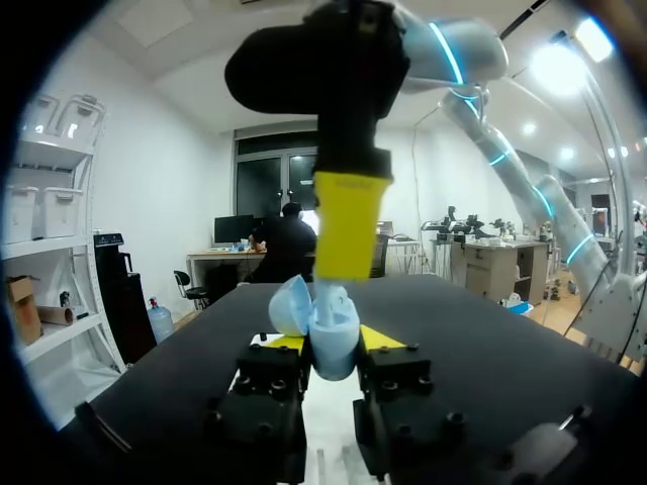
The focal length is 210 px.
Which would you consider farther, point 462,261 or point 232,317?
point 462,261

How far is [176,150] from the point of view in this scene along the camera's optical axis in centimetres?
172.5

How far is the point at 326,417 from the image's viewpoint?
0.146 m

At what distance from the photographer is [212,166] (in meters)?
2.526

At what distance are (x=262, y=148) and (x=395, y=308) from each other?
3.116 metres

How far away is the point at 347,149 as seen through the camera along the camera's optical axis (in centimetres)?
6.6

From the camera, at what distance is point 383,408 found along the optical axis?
2.14 inches

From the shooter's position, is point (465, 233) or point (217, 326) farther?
point (465, 233)

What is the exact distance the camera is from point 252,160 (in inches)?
111.61

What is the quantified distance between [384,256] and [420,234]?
117.1 cm

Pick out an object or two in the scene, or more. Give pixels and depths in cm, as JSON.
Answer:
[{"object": "light-blue earbud case", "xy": [335, 337], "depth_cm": 9.3}]

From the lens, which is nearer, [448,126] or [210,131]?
[210,131]

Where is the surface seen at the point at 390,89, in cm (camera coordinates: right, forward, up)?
(3.2, 9.2, 8.9)

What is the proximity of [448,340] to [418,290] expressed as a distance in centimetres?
27.1

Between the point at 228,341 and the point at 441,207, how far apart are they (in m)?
3.073

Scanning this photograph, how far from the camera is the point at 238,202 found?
287.8cm

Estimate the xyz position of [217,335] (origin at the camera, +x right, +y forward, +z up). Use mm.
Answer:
(-203, 313, -157)

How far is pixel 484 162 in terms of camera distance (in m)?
2.608
